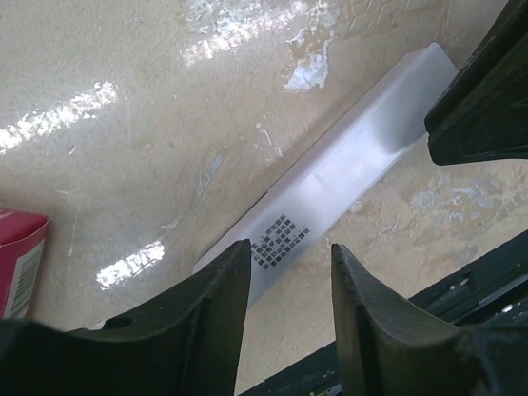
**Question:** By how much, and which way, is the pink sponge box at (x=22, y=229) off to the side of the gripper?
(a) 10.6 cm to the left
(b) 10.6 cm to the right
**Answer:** a

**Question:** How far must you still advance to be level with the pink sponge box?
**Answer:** 0.5 cm

